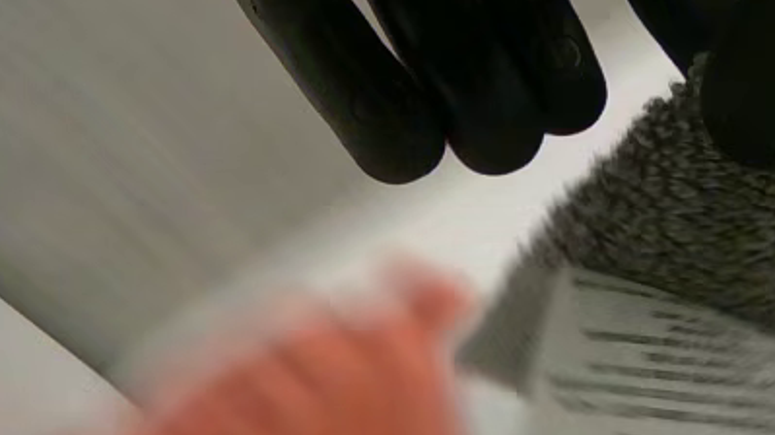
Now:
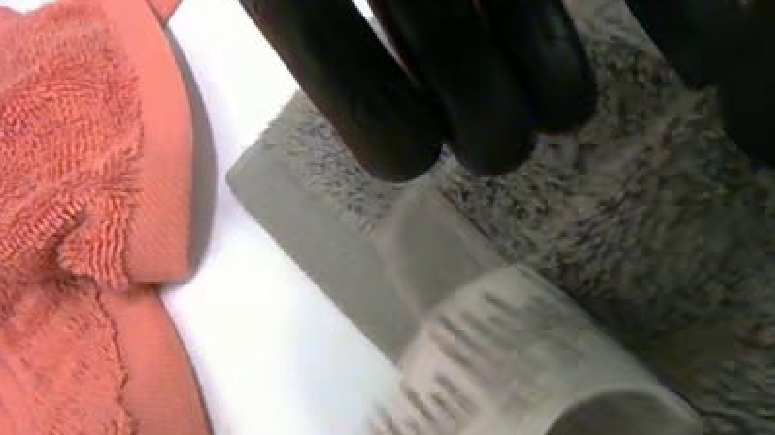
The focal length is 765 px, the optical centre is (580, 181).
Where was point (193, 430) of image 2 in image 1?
out of view
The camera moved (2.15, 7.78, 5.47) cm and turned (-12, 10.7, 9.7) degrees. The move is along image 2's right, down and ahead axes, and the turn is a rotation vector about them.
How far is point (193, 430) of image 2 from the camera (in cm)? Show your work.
Match in image 1: out of view, so can't triangulate
Depth by eye ≈ 17.4 cm
